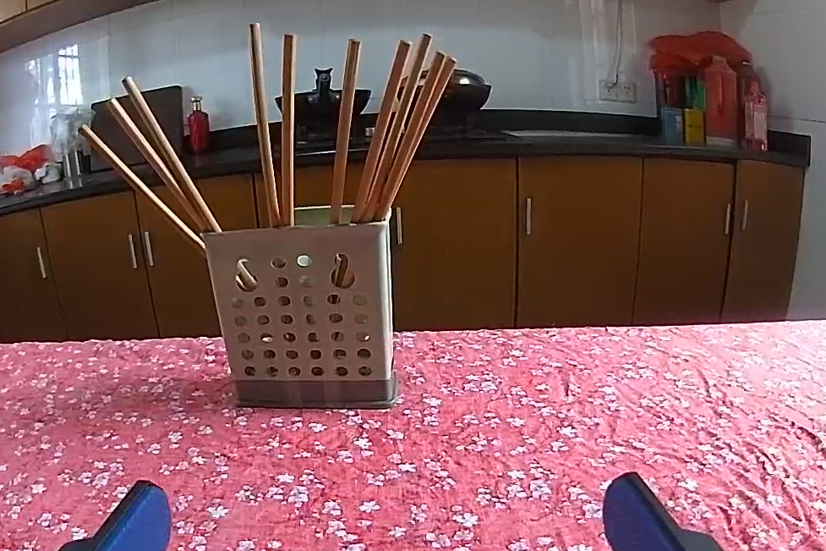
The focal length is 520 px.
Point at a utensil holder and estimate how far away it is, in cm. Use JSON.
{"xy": [302, 296], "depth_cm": 36.3}
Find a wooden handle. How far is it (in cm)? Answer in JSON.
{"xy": [175, 162], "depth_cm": 31.8}
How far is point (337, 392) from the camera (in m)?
0.394
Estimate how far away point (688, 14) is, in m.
1.677
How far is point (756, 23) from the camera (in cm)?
144.2
